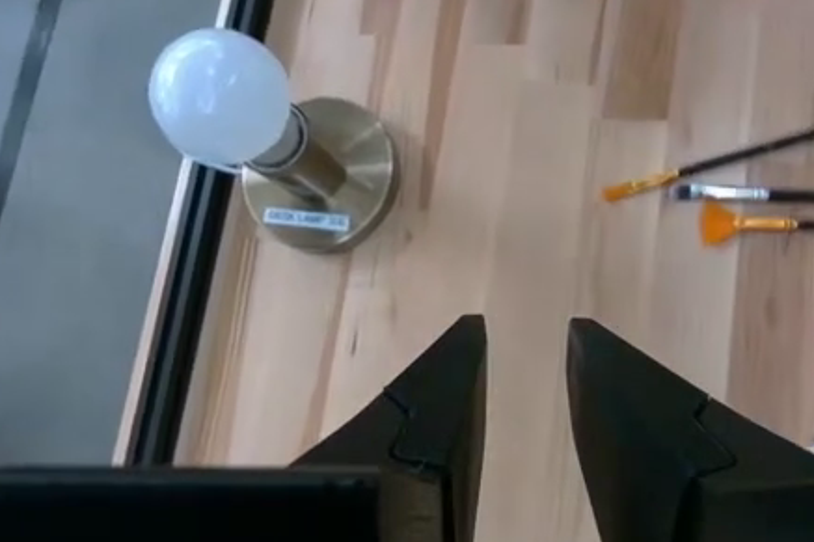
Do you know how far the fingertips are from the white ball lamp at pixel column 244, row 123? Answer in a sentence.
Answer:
The distance separating the white ball lamp at pixel column 244, row 123 from the fingertips is 196 millimetres.
